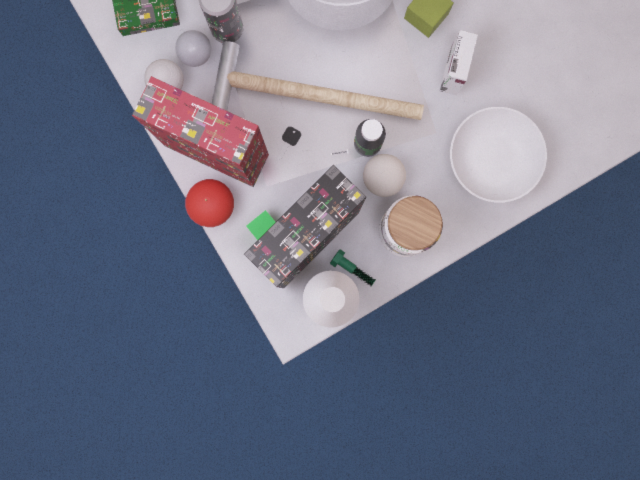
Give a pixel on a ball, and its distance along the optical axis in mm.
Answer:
(193, 48), 1192 mm

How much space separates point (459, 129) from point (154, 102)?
47.1 cm

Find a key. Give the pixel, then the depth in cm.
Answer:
[289, 139], 123.5 cm

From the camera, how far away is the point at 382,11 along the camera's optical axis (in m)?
1.238

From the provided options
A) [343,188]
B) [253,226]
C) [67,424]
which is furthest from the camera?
[67,424]

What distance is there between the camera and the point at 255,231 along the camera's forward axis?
118.8 cm

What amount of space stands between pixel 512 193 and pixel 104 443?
4.007 ft

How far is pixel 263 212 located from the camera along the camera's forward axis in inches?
46.87

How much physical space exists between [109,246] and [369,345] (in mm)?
694

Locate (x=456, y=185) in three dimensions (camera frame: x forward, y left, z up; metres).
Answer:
(1.233, -0.218, 0.087)

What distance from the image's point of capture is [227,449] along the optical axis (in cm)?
189.6

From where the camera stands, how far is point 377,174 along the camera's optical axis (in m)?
1.170

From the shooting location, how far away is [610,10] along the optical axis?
4.112ft

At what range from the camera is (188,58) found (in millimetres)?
1200

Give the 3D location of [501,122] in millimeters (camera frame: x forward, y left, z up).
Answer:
(1224, -288, 186)

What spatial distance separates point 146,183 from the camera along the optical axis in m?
1.941

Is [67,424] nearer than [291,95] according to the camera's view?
No

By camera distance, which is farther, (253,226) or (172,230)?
(172,230)

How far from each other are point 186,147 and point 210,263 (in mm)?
849
